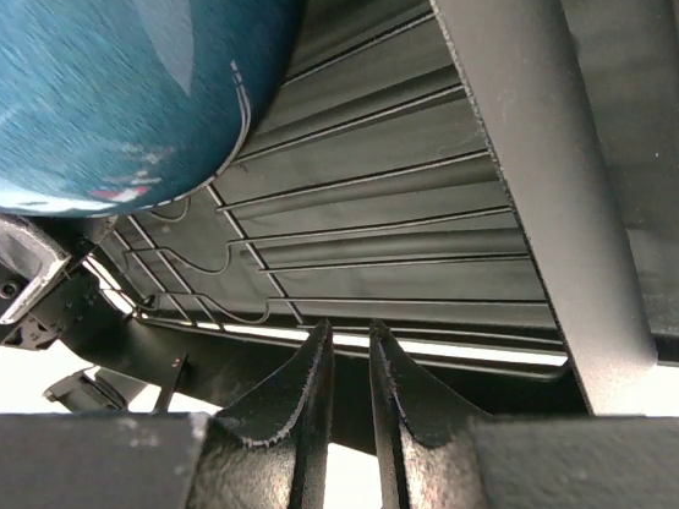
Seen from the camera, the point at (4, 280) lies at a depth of 8.6 inches.
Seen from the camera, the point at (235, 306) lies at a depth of 12.3 inches.
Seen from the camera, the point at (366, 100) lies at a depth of 6.6 inches.
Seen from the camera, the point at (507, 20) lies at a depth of 3.3 inches.
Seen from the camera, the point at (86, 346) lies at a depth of 14.8 inches.
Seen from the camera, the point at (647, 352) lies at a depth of 5.5 inches.
